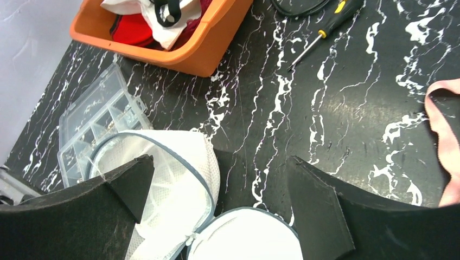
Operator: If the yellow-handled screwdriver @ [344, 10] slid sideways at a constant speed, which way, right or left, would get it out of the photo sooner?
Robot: Right.
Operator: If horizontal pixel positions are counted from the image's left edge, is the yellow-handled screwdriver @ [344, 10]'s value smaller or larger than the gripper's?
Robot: Larger.
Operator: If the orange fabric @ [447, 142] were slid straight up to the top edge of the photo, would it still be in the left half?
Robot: No.
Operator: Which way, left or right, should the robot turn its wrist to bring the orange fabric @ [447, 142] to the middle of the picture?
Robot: Right.
